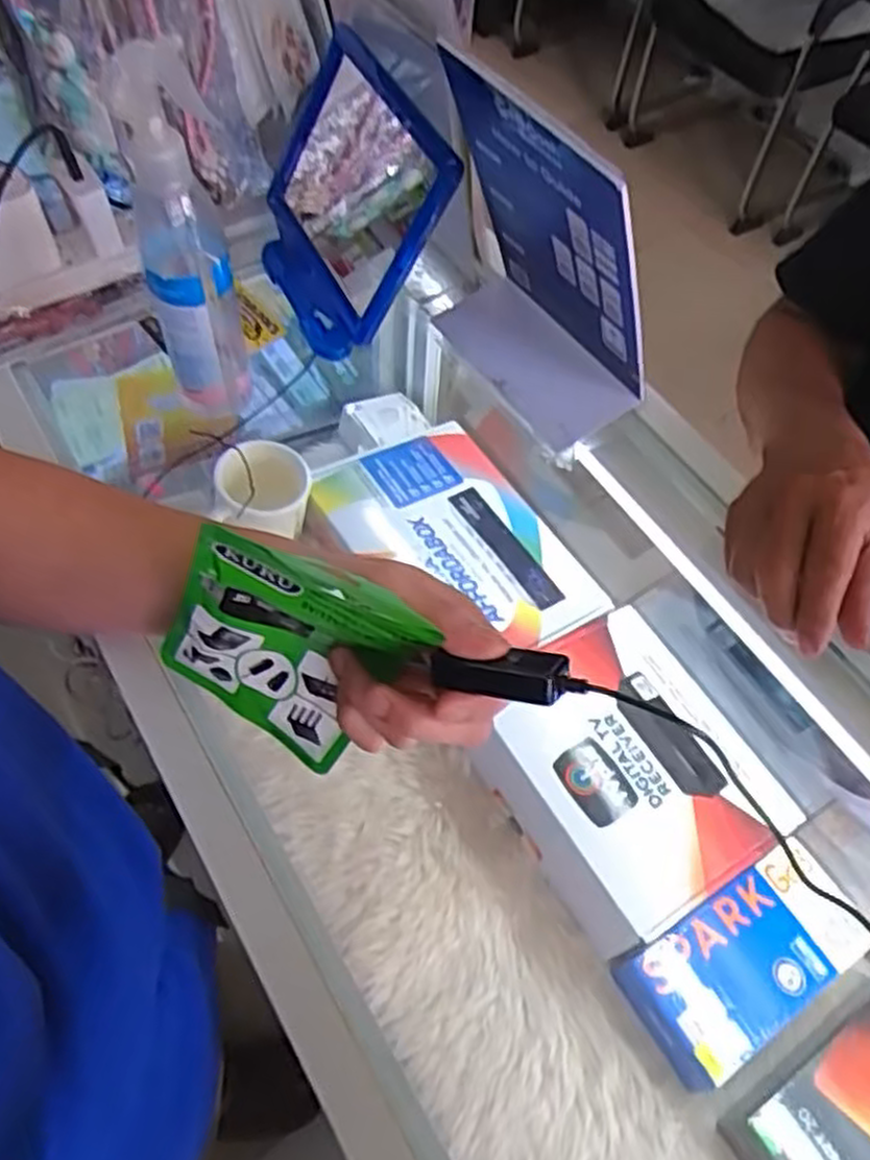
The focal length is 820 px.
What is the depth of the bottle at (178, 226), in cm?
46.1
